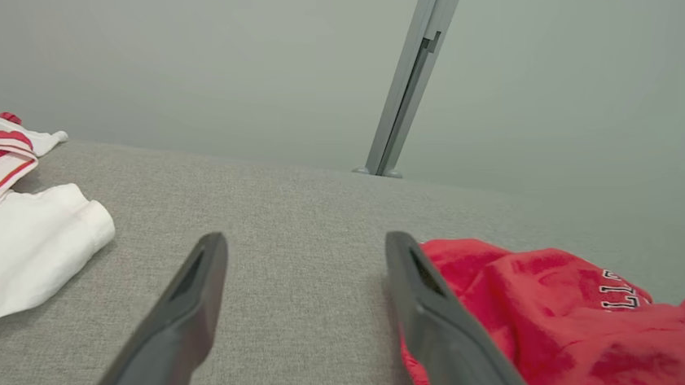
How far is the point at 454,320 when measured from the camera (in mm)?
75

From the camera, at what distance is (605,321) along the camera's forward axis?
8.85 inches

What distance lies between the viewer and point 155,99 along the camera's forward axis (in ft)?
2.04

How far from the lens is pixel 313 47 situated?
2.092 feet

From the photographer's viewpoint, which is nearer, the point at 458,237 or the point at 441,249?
the point at 441,249

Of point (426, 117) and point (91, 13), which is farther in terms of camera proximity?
point (426, 117)

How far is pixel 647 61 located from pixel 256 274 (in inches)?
33.60

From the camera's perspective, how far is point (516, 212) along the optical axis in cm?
47.4

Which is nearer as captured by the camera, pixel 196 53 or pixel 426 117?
pixel 196 53

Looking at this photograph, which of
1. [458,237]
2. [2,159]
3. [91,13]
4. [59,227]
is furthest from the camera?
[91,13]

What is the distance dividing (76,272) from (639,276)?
49.5cm

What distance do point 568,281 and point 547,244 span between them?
0.12 meters

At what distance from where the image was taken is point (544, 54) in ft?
2.40

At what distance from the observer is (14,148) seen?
0.28 metres

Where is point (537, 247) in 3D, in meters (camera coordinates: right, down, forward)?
(0.189, 0.053, 0.399)

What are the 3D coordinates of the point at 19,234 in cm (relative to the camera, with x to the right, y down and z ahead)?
(-20.0, 2.5, 23.1)

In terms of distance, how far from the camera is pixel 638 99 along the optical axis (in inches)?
31.99

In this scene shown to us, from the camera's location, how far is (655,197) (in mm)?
960

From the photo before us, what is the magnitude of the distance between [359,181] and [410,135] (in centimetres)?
35.2

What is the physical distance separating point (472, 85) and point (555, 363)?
61.9cm

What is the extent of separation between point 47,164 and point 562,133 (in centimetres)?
85.4

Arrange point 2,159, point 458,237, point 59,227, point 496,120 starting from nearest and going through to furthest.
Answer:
1. point 59,227
2. point 2,159
3. point 458,237
4. point 496,120

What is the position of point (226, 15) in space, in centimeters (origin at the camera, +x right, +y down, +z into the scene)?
(-17.0, -25.8, 58.4)
